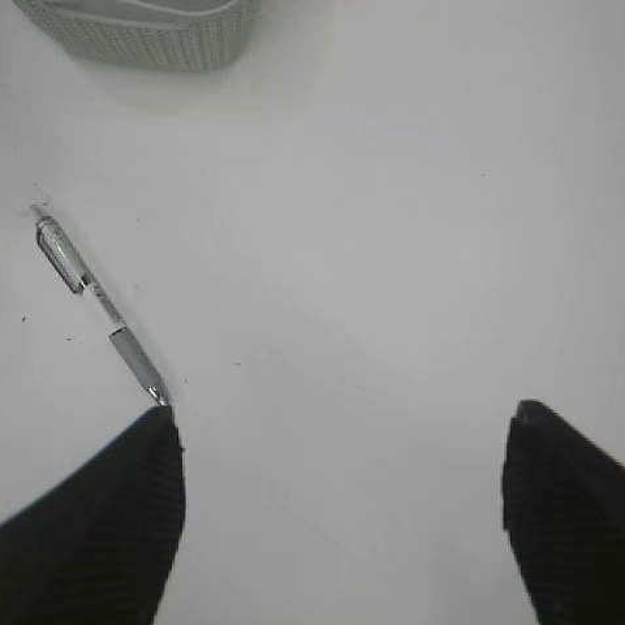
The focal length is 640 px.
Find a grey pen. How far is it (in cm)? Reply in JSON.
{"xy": [51, 237], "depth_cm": 39.1}
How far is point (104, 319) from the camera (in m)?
0.389
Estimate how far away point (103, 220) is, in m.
0.404
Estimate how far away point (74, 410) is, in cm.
38.5
